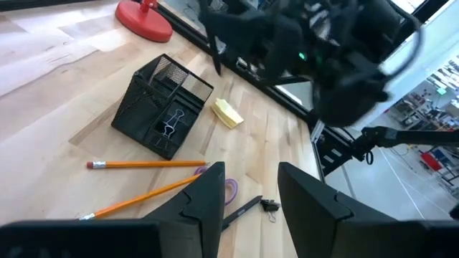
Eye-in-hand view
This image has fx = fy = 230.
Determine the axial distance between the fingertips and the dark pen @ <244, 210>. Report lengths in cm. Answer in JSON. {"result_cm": 18.2}
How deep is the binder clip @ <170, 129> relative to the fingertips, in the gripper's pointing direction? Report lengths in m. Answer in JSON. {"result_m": 0.247}
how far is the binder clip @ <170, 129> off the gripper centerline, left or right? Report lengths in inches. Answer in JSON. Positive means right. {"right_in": -4.2}
